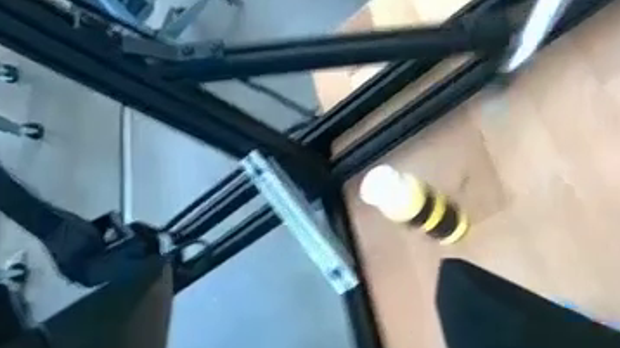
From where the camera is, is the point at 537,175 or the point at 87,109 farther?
the point at 87,109

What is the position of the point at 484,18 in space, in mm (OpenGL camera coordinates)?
(133, 120, -451)

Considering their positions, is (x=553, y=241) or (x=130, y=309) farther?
(x=553, y=241)

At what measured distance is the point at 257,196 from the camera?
63.7cm

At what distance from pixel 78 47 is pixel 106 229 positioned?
0.958 ft

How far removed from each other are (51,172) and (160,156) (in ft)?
4.35

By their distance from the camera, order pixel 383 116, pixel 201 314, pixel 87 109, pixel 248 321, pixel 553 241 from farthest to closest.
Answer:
pixel 87 109 > pixel 201 314 > pixel 248 321 > pixel 383 116 > pixel 553 241

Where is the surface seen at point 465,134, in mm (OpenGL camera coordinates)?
(130, 34, -493)

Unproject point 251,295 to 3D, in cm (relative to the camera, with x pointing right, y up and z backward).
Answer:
(-19.2, -39.4, -181.7)

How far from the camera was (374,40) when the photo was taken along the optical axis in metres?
0.44

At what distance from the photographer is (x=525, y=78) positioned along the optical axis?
472 millimetres

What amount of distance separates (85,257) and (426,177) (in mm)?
368

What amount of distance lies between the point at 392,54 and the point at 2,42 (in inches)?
11.11

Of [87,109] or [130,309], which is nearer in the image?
[130,309]

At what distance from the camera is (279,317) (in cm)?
169.5

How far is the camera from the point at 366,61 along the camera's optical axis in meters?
0.45

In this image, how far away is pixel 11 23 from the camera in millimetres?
357

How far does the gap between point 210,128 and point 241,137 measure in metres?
0.03

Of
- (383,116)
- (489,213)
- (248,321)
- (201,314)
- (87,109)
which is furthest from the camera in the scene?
(87,109)

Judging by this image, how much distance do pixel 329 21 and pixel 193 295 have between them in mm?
1103

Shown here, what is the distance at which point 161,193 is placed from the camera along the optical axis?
8.009ft

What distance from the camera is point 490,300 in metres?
0.09

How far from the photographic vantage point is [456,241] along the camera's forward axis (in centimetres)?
46.1
